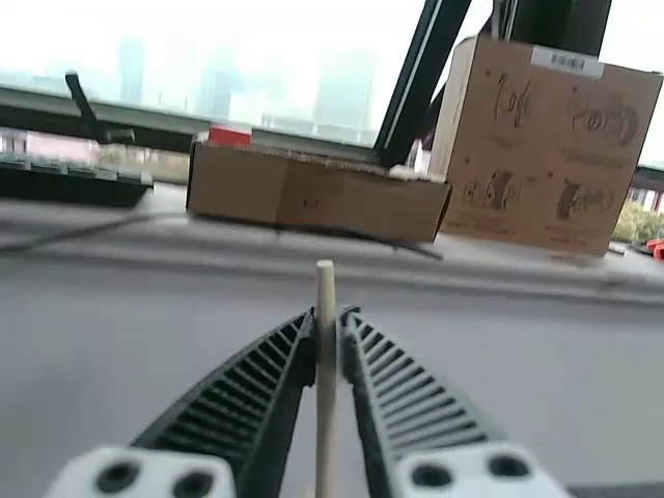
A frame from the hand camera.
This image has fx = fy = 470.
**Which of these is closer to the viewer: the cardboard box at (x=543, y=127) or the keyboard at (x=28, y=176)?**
The keyboard, by the look of it.

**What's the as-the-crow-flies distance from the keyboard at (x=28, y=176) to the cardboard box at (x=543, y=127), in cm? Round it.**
They're about 42cm apart.

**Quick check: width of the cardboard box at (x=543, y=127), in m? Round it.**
0.19m wide.

